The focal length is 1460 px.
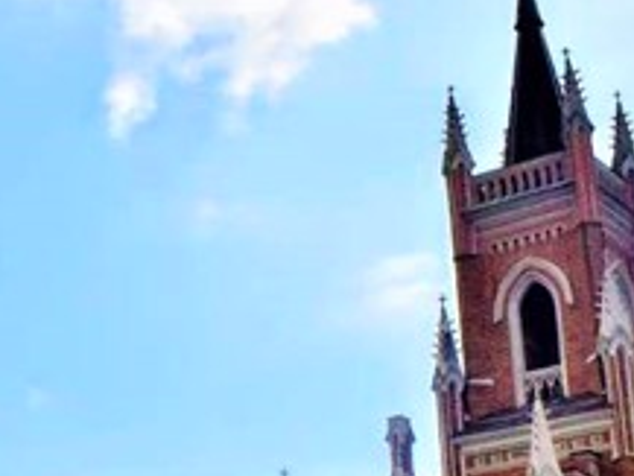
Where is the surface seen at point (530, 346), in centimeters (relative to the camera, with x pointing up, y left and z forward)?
(-323, -624, 4416)

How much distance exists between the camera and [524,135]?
47.5 metres

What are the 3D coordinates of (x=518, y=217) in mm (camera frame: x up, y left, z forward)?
(570, -6008, 45407)

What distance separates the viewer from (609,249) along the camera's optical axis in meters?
45.0

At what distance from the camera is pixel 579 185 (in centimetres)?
4406

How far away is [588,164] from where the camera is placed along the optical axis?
44.3m

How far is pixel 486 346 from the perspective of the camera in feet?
146

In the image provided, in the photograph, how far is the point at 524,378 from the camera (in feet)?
143

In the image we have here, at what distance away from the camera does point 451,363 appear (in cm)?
4421

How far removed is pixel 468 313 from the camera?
4525 centimetres

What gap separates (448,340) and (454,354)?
534mm

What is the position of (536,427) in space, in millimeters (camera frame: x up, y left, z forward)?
(-4900, -5583, 38254)

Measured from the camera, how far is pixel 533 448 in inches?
1488
